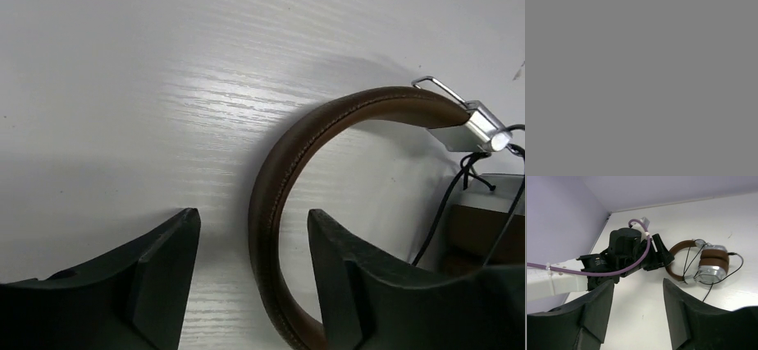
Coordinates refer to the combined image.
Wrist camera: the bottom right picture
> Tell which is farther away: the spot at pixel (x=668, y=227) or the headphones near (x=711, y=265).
The spot at pixel (x=668, y=227).
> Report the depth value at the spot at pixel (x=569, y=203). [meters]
~0.721 m.
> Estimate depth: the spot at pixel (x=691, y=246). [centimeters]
~49.4 cm.
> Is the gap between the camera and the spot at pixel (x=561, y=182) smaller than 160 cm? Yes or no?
Yes.
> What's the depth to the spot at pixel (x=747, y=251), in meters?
~0.407 m.
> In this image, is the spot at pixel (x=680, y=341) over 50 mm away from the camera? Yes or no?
Yes.
